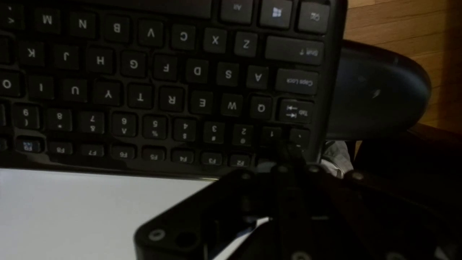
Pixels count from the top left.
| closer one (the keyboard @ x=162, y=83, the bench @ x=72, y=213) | The keyboard |
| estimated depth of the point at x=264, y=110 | 0.170 m |
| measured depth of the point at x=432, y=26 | 0.908 m |
